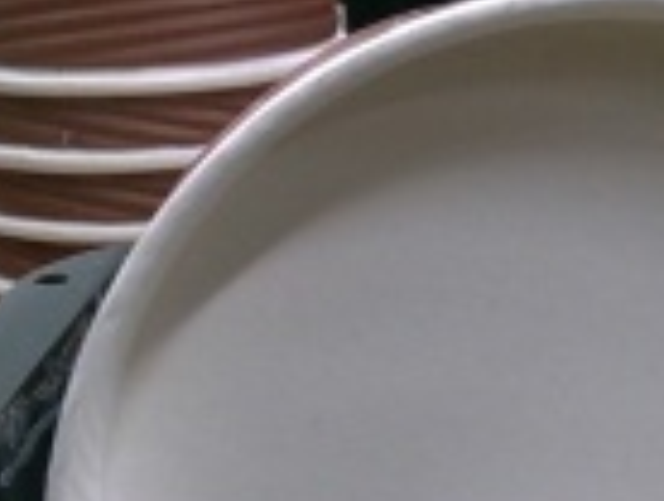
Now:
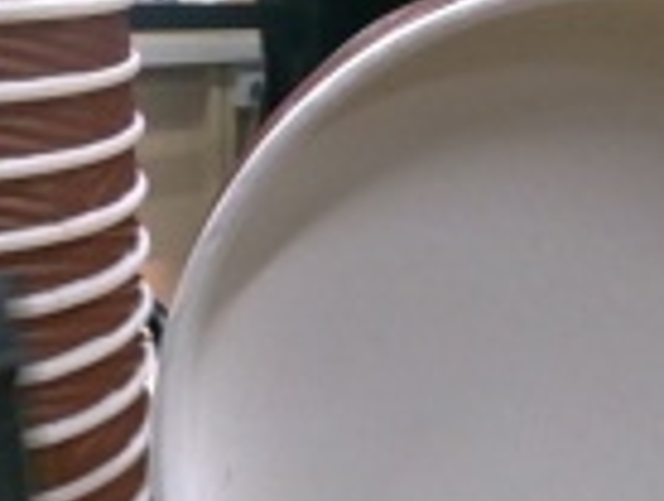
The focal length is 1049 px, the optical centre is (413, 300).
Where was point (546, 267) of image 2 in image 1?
out of view
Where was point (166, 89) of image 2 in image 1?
hidden
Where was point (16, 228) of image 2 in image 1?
hidden
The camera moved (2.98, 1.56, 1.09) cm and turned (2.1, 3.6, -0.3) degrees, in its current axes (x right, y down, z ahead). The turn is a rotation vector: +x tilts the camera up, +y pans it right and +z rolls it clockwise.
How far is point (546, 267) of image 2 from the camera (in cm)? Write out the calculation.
Match in image 1: out of view, so can't triangulate
Estimated depth: about 7.8 cm
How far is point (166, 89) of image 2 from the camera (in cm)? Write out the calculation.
Match in image 1: hidden, so can't triangulate
Estimated depth: about 185.8 cm
